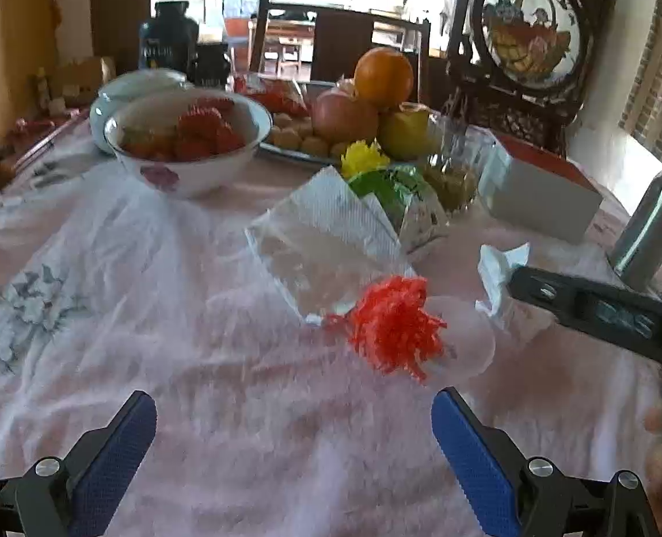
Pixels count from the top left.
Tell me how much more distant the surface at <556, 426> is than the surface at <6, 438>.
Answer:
0.070 m.
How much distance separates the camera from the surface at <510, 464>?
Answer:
Roughly 0.069 m from the viewpoint.
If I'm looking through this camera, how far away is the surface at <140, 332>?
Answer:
It's about 0.187 m away.
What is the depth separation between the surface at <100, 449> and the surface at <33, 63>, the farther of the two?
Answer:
by 1.198 m
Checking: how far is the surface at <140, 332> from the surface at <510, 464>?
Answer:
approx 0.198 m
